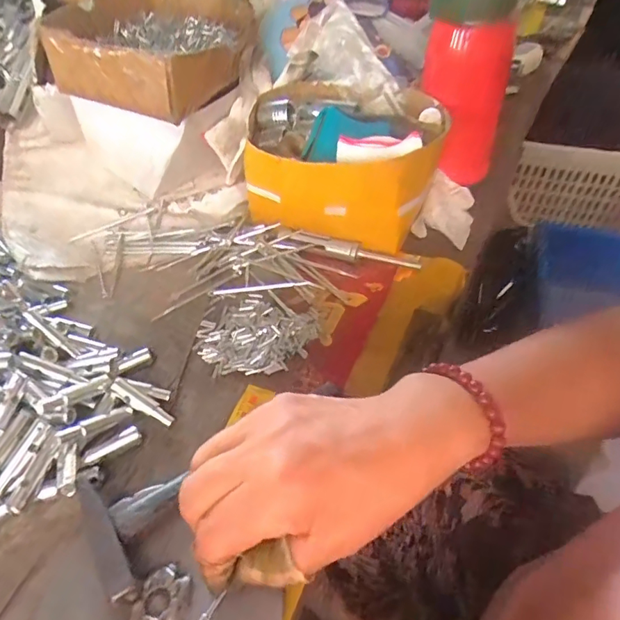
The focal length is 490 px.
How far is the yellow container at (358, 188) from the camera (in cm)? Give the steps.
Opposite edges: (243, 161), (438, 161)
Actual size across the view ≈ 18.9 cm
Size in pixels = 438 − 243 = 195 px
Distance from the camera = focal length × actual size / size in pixels = 490 × 18.9 / 195 = 47.5 cm
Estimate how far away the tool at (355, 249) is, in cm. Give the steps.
Opposite edges: (291, 238), (422, 265)
Actual size across the view ≈ 12.3 cm
Size in pixels = √((422 − 291)² + (265 − 238)²) = 134 px
Distance from the camera = focal length × actual size / size in pixels = 490 × 12.3 / 134 = 45.0 cm
